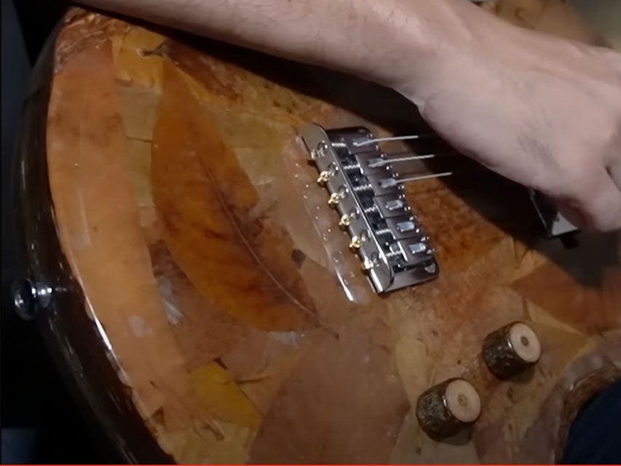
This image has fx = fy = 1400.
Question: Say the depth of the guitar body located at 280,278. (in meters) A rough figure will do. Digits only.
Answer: 0.60

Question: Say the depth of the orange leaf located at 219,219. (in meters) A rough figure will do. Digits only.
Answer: 0.59

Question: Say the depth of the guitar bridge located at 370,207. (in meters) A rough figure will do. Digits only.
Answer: 0.63

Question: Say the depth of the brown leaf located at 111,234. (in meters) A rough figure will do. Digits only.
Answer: 0.55

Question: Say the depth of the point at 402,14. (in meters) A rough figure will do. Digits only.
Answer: 0.62

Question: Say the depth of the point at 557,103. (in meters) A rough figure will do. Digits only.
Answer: 0.66

